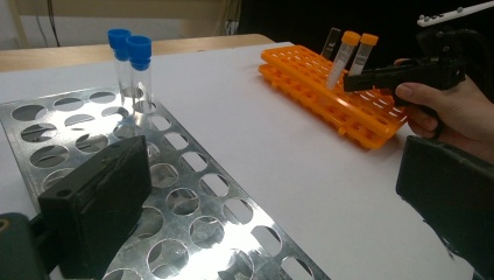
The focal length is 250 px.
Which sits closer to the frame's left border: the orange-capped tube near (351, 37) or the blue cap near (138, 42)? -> the blue cap
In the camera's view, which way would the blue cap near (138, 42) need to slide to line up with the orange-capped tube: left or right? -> right
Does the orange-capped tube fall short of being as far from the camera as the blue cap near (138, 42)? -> no
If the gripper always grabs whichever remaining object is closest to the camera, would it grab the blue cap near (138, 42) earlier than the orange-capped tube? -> yes
